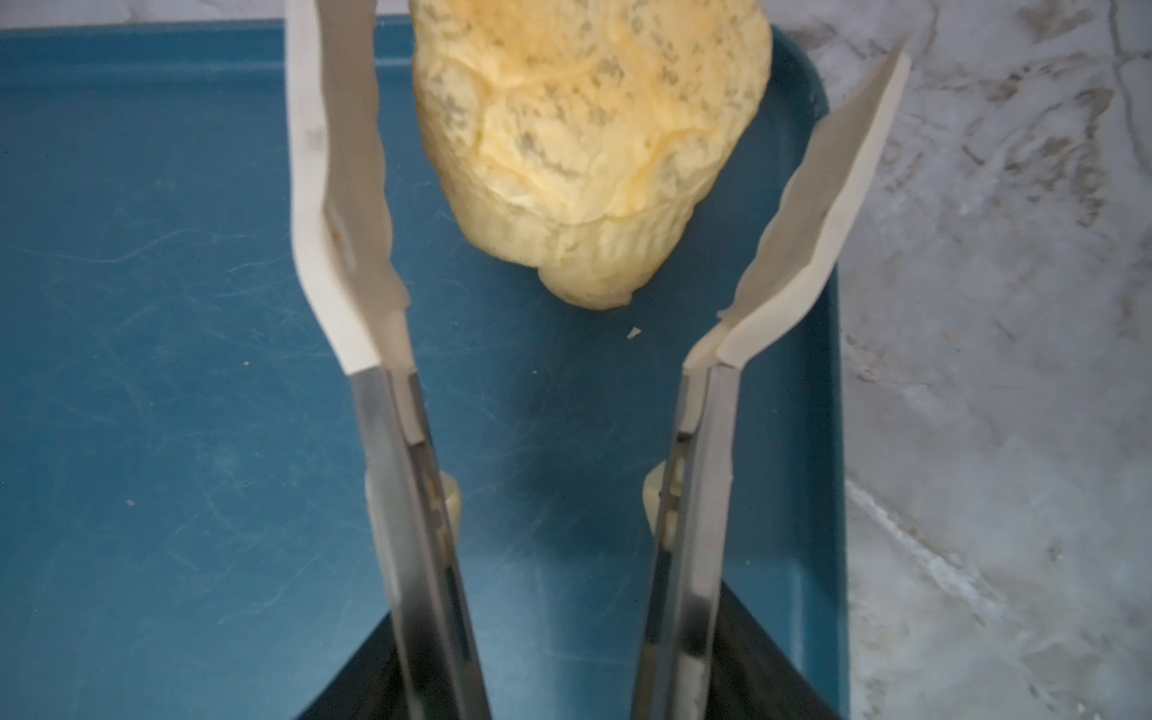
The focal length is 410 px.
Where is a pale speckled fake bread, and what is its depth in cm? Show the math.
Position in the image: (593, 143)
Edge pixels: (426, 155), (730, 155)
Size in pixels = 730 - 426 = 304 px
Real size: about 6.7 cm
Distance = focal length * real size / size in pixels = 410 * 6.7 / 304 = 9.0 cm
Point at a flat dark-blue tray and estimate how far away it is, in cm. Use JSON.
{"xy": [155, 373], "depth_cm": 13.6}
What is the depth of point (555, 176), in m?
0.08
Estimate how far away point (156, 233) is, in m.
0.14
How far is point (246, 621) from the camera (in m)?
0.13
